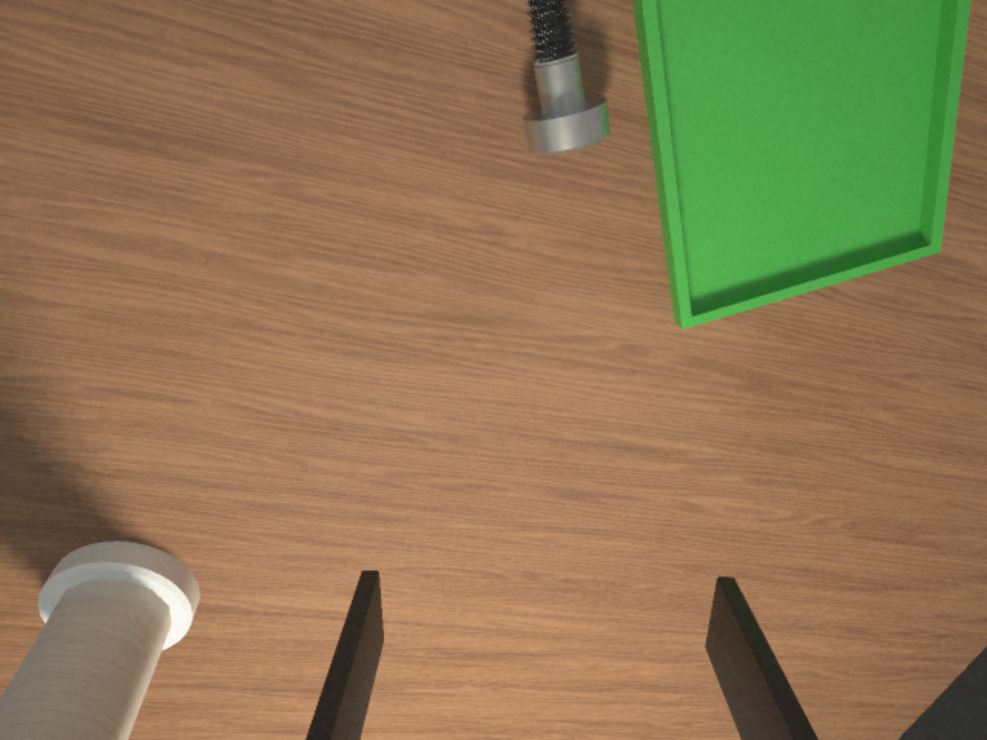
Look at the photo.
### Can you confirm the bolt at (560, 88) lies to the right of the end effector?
Yes

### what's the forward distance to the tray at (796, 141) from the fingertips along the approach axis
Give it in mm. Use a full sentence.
Projected onto the approach axis, the distance from the fingertips to the tray at (796, 141) comes to 225 mm.

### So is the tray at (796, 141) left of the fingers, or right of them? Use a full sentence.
Horizontally, the tray at (796, 141) is offset from the gripper to the right.

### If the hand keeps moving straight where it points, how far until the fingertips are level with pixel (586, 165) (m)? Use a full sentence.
Moving straight along its axis, the tool tip reaches the level of pixel (586, 165) after 0.214 m.

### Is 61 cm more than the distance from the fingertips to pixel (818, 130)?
Yes

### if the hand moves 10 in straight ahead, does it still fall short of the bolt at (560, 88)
No

